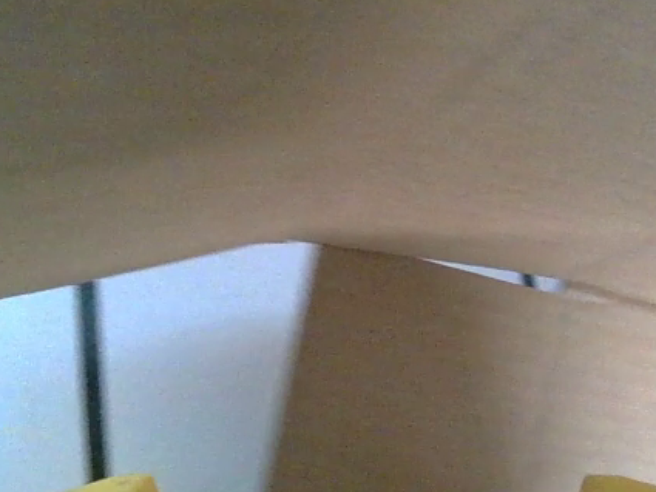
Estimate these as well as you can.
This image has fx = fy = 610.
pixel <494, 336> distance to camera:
141 mm.
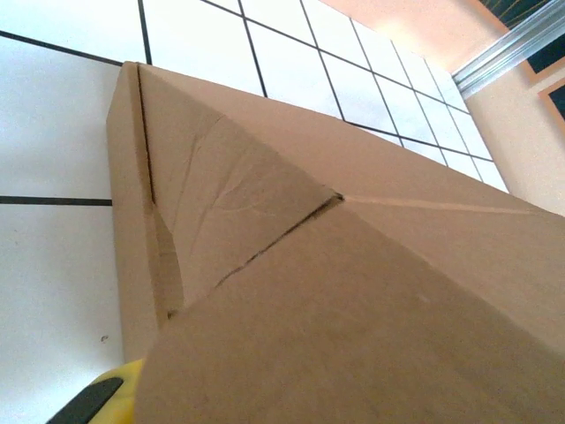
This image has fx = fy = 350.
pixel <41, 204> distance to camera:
167 mm.
